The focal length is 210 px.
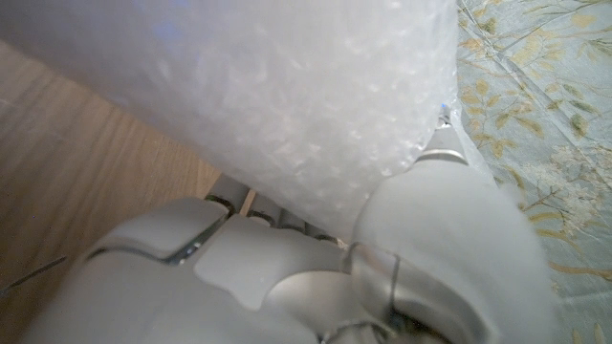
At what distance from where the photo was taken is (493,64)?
46.7 cm

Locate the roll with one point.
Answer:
(306, 86)

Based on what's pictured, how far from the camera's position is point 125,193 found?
0.161m

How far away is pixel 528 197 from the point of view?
1.207ft

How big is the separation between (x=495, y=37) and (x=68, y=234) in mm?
757

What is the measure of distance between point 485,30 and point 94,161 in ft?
2.439

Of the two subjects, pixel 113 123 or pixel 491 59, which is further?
pixel 491 59

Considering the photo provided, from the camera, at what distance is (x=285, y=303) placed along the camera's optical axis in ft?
0.172

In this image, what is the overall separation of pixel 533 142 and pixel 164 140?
0.580 metres

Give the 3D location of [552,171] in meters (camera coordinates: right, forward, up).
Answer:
(0.418, 0.366, 0.013)

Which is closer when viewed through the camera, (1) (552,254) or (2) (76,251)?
(2) (76,251)

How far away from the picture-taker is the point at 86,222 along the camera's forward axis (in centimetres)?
13.6

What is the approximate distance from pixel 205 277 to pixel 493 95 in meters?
0.597

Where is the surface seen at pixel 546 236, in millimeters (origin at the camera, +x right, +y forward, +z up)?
(385, 345, -86)

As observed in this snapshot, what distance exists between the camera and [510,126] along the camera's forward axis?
1.352 ft

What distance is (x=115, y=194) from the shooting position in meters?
0.155

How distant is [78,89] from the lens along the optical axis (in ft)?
0.508

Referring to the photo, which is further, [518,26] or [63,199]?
[518,26]
